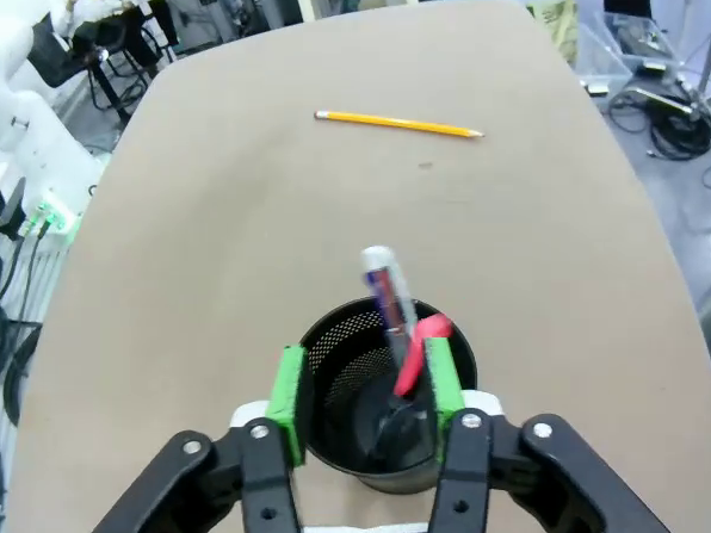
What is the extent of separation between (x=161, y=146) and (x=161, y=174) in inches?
2.44

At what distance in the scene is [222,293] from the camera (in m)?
0.343

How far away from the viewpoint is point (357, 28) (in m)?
0.562

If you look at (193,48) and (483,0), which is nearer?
(483,0)

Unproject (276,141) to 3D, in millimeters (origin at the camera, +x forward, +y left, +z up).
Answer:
(442, 84, 133)

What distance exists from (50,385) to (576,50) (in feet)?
7.769

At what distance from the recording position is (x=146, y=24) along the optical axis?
2142 mm

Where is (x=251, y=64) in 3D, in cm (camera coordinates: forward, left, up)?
(56.2, 15.0, 28.8)

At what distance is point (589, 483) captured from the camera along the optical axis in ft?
0.259

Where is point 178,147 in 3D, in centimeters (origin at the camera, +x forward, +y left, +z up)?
(48.3, 21.5, 14.5)

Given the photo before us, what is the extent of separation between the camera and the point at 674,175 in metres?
1.344

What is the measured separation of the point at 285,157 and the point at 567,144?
0.892ft

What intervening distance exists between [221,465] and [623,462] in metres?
0.235

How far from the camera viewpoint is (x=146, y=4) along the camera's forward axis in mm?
1797

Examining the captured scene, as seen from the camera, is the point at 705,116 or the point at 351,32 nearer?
the point at 351,32

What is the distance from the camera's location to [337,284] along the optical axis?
32.5cm

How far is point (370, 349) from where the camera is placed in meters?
0.226

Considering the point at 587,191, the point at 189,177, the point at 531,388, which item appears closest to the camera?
the point at 531,388

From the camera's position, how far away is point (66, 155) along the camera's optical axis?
0.589 m

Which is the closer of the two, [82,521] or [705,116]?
[82,521]

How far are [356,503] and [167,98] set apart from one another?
0.589 meters

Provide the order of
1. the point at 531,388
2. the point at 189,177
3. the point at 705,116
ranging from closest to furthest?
the point at 531,388 → the point at 189,177 → the point at 705,116

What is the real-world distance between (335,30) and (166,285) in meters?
0.440
